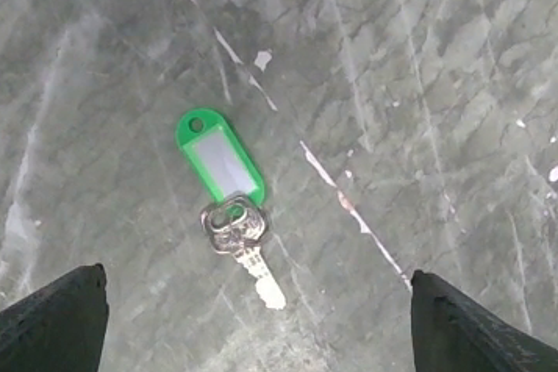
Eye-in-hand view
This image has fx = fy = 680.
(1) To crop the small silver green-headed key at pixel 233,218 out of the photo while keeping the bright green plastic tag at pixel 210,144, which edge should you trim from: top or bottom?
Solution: bottom
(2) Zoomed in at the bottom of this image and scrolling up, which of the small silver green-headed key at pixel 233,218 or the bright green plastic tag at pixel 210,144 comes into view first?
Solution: the small silver green-headed key
